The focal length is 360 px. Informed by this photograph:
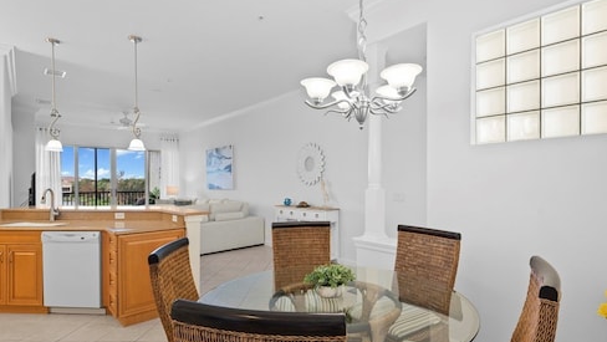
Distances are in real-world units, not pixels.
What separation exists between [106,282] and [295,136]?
402 centimetres

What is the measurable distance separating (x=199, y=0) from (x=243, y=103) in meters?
4.19

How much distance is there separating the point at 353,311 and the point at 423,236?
940 mm

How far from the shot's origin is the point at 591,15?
6.72 ft

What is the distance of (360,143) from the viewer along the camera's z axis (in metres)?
5.46

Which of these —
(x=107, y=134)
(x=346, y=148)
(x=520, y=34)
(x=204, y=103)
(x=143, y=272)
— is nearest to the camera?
(x=520, y=34)

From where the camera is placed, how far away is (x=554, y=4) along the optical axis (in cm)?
218

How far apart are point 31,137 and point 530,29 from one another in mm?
9648

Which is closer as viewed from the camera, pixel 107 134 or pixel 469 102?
pixel 469 102

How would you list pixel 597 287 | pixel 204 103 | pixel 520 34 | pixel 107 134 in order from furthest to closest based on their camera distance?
pixel 107 134 → pixel 204 103 → pixel 520 34 → pixel 597 287

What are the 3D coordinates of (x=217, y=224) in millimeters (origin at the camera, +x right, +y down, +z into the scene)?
(-1524, 951, 6412)

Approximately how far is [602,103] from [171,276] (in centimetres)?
244

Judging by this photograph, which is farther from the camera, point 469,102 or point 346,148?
point 346,148

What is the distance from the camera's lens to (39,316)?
3472mm

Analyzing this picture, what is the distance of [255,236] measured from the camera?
278 inches

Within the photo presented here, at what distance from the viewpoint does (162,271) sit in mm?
1593

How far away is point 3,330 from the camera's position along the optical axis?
3153 mm

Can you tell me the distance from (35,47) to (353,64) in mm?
4164

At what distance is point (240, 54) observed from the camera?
4483mm

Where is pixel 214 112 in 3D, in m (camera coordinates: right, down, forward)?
(-1.97, -1.29, 8.18)

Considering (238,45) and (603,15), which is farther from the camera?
(238,45)

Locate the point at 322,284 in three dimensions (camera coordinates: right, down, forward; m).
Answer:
(0.10, 0.56, 1.79)

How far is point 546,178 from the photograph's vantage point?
7.09 ft
